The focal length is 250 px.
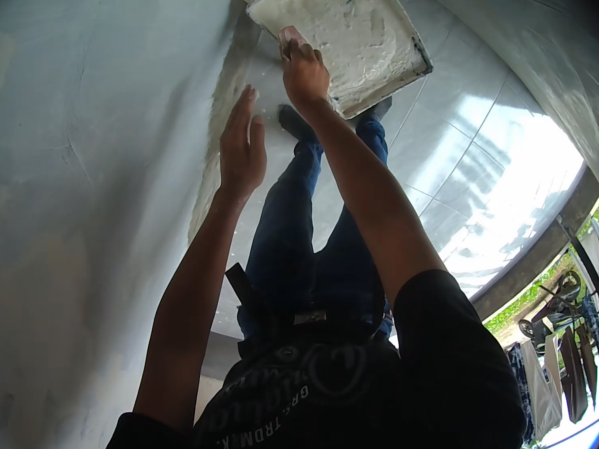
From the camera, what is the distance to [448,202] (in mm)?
1221

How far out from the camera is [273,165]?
1.10 metres

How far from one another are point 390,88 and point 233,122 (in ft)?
1.31

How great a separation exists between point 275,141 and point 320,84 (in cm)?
71.3

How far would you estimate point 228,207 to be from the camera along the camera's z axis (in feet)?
1.06

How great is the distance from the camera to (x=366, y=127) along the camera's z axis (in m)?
0.86

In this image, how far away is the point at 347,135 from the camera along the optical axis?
0.35 m

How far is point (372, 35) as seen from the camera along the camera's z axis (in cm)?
40.1

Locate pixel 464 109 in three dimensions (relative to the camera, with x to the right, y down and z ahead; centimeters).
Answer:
(80.8, -55.3, 90.2)

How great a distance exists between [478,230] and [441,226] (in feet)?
3.34

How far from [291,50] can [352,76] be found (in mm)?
181

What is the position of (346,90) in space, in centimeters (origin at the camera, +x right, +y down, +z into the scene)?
(11.6, -31.2, 50.9)

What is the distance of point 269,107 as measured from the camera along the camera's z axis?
959 millimetres

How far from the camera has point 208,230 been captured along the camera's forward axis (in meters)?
0.31

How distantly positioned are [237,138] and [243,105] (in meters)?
0.05

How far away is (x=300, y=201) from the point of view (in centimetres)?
69.6

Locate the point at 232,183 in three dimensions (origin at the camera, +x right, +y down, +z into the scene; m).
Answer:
(-0.092, -0.057, 0.327)
